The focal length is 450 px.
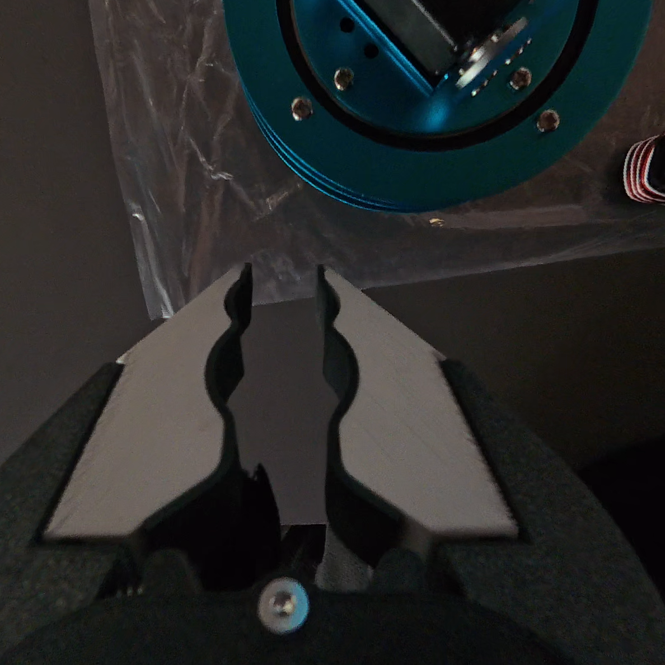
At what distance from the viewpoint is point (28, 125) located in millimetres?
189

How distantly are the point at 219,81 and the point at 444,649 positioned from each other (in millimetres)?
213

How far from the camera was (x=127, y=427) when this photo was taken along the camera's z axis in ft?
0.250

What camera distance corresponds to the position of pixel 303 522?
232mm

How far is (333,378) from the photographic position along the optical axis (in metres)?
0.112

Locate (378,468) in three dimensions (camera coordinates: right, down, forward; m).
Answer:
(0.007, 0.022, 0.074)

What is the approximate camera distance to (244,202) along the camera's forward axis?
0.203 meters

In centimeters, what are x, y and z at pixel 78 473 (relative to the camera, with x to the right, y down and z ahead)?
(-4.0, 2.2, 6.8)

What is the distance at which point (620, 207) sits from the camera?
8.50 inches

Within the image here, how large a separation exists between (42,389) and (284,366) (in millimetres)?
120

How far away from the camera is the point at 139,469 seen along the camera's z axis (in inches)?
2.74

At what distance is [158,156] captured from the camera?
0.196 metres

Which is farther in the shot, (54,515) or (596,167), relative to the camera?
(596,167)

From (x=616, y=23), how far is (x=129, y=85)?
0.597 feet

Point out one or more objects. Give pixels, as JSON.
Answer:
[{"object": "clear plastic bag", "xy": [172, 101]}]

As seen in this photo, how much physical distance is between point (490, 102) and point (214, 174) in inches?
4.74
